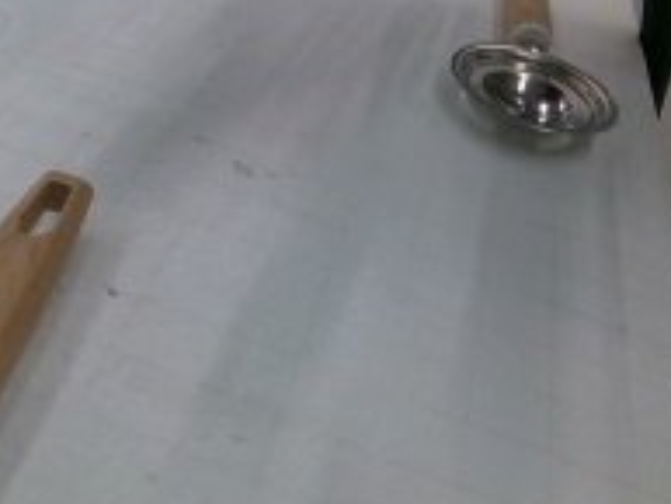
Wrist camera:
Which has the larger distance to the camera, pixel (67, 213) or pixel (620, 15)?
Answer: Pixel (620, 15)
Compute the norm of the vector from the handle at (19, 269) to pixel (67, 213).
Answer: 2.4 centimetres
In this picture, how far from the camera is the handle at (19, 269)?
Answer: 18.4 centimetres
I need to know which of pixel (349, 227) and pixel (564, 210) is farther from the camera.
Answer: Pixel (564, 210)
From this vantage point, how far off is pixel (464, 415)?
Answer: 21.4 centimetres
